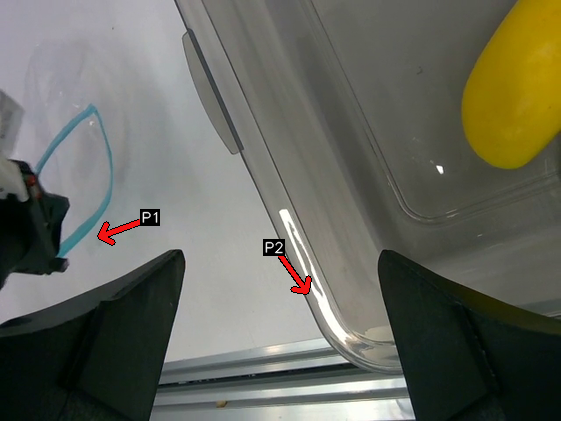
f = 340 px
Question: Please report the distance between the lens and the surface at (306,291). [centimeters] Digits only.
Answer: 22.0

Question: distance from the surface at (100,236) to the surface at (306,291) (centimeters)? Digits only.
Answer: 32.9

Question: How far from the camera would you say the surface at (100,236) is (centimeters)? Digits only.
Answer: 43.5

